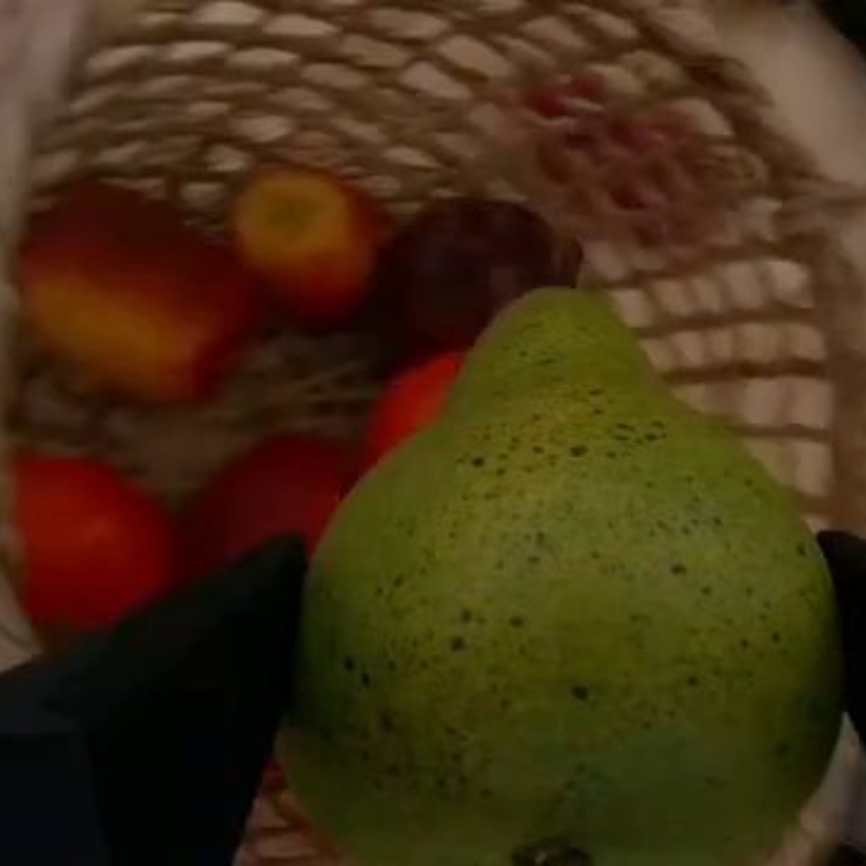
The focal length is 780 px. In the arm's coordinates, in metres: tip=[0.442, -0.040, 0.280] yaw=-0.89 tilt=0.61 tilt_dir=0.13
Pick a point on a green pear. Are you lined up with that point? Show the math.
Green pear: at (564, 590)
Spot straight below the gripper: (570, 576)
Error right in the picture ≈ -0.013 m
Error up in the picture ≈ -0.002 m
Picture right, in the arm's axes = (cos(yaw), sin(yaw)) = (cos(-0.89), sin(-0.89)) = (0.629, -0.777)
Picture up, in the arm's axes = (-sin(yaw), cos(yaw)) = (0.777, 0.629)
Move = error right · picture right + error up · picture up = -0.013 · (0.629, -0.777) + (-0.002) · (0.777, 0.629) = (-0.010, 0.009) m
Goal = tip + move = (0.442, -0.040) + (-0.010, 0.009) = (0.432, -0.031) m
Length of the move = √((-0.010)² + 0.009²) = 0.013 m
Lined up (within 0.02 m)? 0.013 < 0.02, so yes
